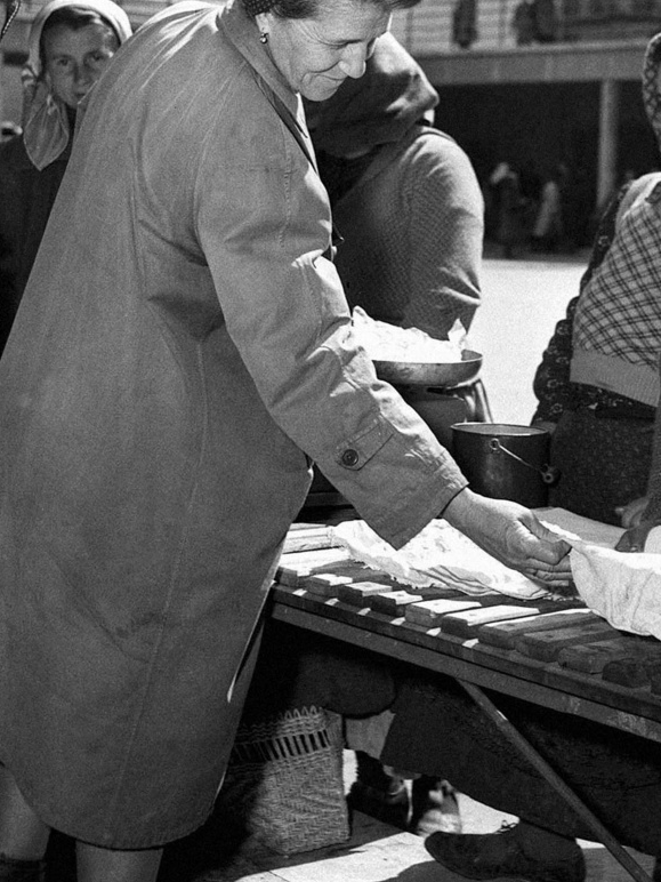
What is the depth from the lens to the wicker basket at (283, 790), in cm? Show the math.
Opposite edges: (288, 710), (287, 856)
Real span parallel to the image plane ~ 30.0 cm
Span in the image = sqrt((288 - 287)**2 + (856 - 710)**2) = 146 px
Focal length ~ 1630 px
Distance from the camera = focal length * real span / span in the image = 1630 * 30.0 / 146 = 334.9 cm
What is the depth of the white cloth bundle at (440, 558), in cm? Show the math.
Opposite edges: (333, 531), (548, 594)
Real span parallel to the image plane ~ 36.1 cm
Span in the image = sqrt((548 - 333)**2 + (594 - 531)**2) = 224 px
Distance from the camera = focal length * real span / span in the image = 1630 * 36.1 / 224 = 262.7 cm
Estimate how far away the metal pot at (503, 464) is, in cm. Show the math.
Opposite edges: (451, 451), (550, 451)
Real span parallel to the image plane ~ 17.2 cm
Span in the image = 550 - 451 = 99 px
Distance from the camera = focal length * real span / span in the image = 1630 * 17.2 / 99 = 283.2 cm
